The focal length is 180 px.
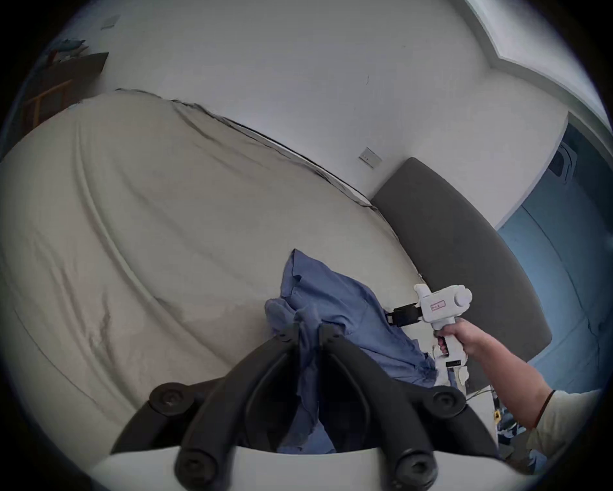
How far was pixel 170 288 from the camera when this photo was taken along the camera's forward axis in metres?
0.205

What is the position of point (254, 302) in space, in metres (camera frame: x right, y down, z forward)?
(-0.083, 0.091, 0.277)

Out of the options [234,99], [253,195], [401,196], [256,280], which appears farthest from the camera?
[401,196]

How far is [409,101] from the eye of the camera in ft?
2.791

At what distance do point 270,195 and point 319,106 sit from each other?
77.0 cm

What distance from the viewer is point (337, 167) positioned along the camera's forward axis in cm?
121.3

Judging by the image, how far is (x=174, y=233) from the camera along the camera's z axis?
0.261 meters

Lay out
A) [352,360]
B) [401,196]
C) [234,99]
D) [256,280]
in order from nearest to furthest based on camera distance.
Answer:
[352,360] → [256,280] → [234,99] → [401,196]

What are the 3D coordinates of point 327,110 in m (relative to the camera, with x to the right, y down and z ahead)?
(0.122, -0.800, 0.901)

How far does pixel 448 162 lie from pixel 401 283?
3.425 feet

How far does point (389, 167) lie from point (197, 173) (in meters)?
1.318

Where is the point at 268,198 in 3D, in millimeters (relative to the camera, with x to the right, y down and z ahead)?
(-108, -133, 508)

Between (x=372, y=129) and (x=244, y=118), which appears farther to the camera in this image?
(x=372, y=129)

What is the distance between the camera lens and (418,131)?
102.0cm

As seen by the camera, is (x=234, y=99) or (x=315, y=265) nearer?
(x=315, y=265)

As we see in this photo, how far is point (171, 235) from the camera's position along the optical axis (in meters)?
0.254

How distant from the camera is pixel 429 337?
543 mm

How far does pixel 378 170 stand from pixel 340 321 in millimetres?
1283

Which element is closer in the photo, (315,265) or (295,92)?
(315,265)

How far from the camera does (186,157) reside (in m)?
0.404

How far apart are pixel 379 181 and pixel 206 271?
1427 mm

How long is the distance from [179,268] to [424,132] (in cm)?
159.4

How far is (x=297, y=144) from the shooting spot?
104.8cm
